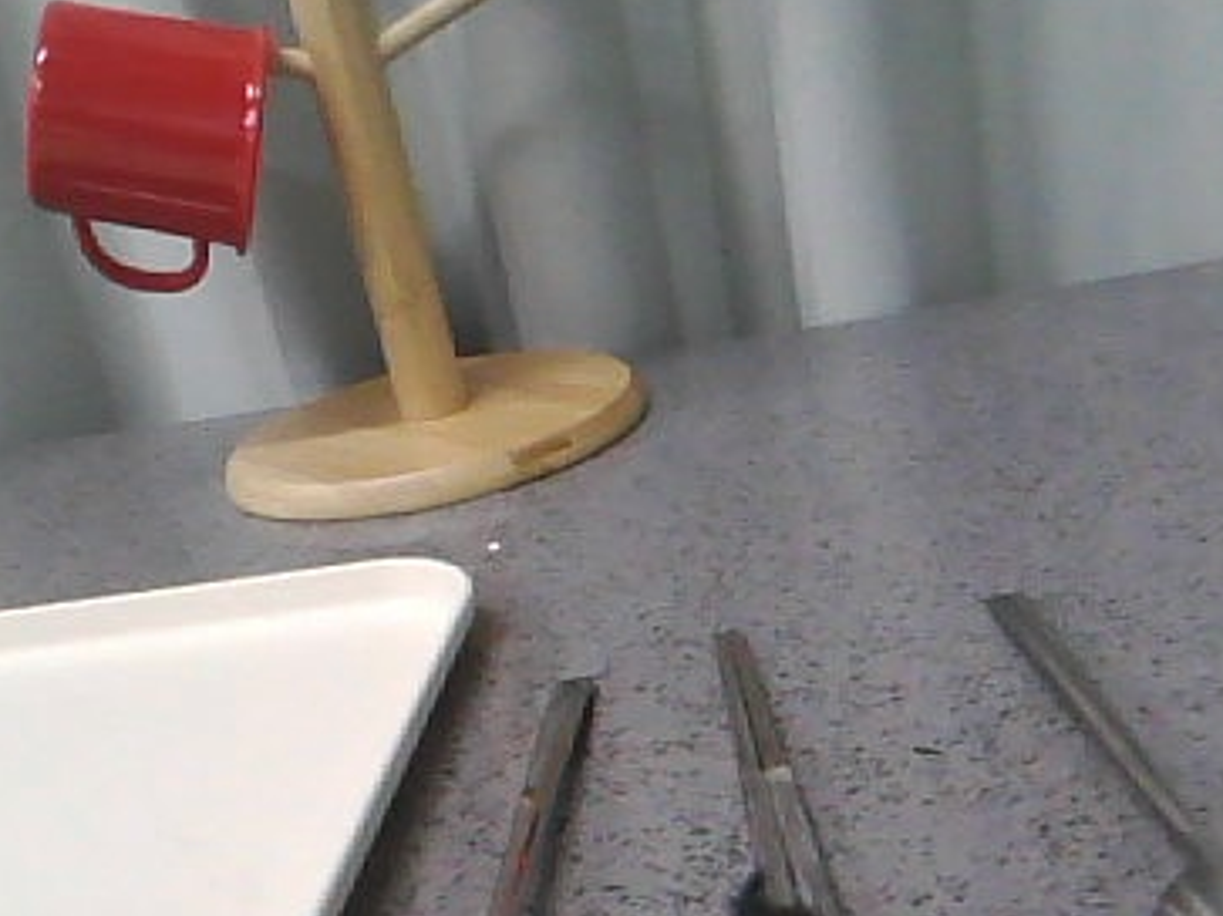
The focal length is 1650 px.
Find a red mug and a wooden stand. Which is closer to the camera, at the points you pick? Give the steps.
Red mug: at (149, 102), depth ≈ 50.0 cm
Wooden stand: at (456, 426), depth ≈ 57.1 cm
Comparison: 50.0 < 57.1
Closer: red mug
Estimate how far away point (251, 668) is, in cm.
43.0
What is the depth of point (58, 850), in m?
0.359
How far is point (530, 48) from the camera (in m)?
0.621
